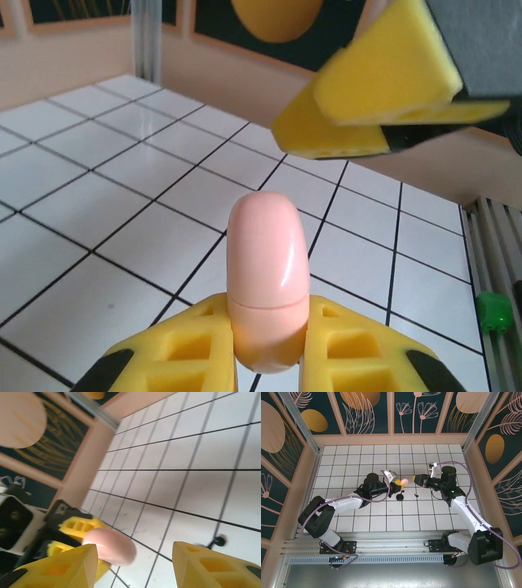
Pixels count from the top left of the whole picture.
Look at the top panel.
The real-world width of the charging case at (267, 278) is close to 0.019 m.
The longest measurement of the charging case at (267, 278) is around 0.044 m.
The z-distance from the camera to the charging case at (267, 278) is 0.070 m.
